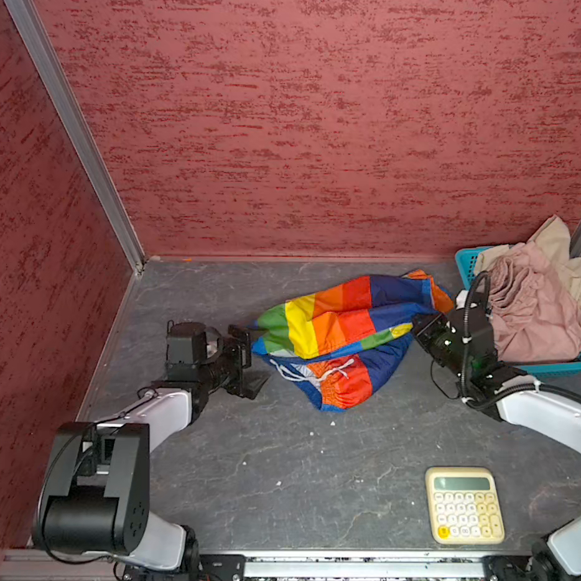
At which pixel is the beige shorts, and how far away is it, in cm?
(553, 239), 113.2 cm
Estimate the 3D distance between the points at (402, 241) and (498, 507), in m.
0.696
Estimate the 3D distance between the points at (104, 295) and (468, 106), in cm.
95.6
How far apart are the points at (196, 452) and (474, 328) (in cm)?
59.1
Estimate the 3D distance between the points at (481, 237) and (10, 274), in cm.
107.0
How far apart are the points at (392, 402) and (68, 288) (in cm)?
73.3
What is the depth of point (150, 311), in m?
1.136
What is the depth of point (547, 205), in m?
1.136
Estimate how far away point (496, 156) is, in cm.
103.7
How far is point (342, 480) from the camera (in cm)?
86.3
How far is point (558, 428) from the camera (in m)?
0.567
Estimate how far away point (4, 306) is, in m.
0.769
